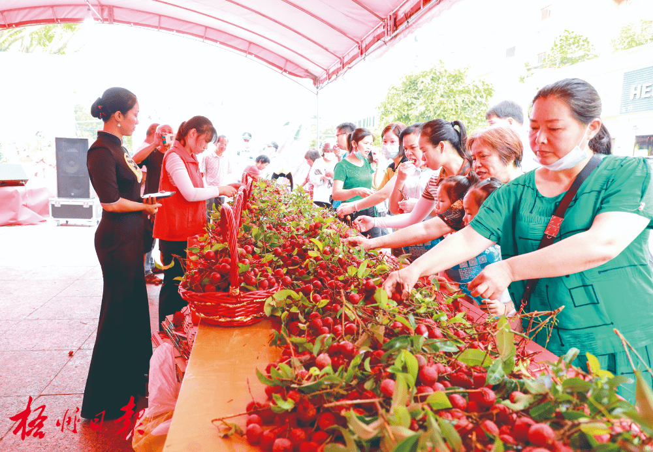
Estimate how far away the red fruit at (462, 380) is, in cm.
60.8
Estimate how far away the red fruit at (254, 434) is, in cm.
62.8
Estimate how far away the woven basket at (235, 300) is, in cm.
109.9
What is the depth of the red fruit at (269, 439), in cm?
61.4
